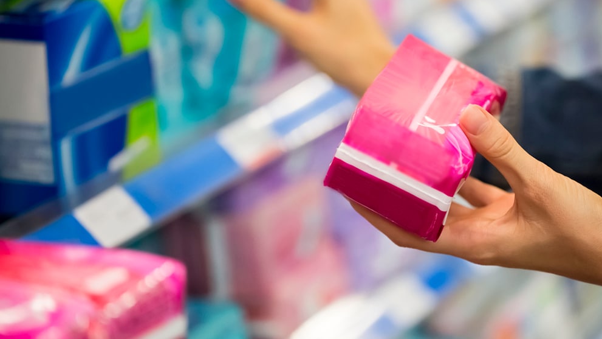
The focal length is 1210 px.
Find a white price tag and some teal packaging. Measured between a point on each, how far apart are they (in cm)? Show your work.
White price tag: pixel (112, 217), depth ~ 97.3 cm
Teal packaging: pixel (204, 22), depth ~ 116.8 cm
Gap across the image ~ 18.0 cm
Depth gap = 116.8 - 97.3 = 19.5 cm
Total distance = sqrt(gap across the image**2 + depth gap**2) = sqrt(18.0**2 + 19.5**2) = 26.5 cm
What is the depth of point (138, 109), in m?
1.050
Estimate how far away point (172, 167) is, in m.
1.061
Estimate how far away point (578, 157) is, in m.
1.278
